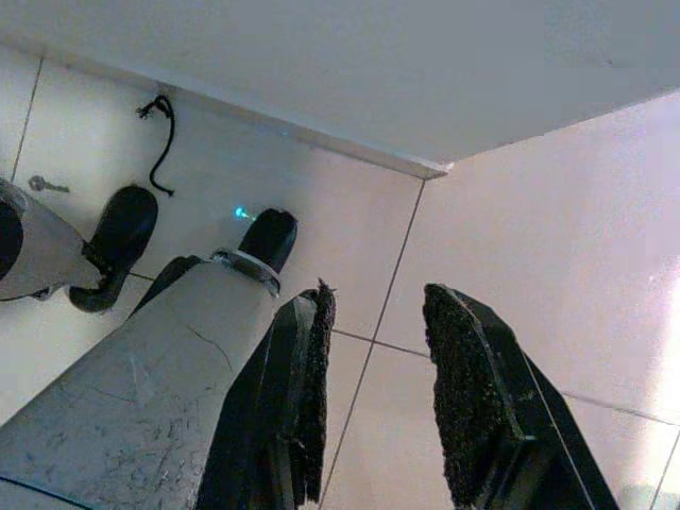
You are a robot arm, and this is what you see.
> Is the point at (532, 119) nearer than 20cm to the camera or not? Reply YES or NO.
NO
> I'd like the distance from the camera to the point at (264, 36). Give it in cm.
approximately 30.2cm
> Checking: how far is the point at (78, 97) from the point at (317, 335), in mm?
approximately 666mm
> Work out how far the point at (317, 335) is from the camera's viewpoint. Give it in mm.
approximately 88mm
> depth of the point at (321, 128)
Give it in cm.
approximately 53.0cm
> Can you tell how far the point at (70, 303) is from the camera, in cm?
approximately 62.8cm
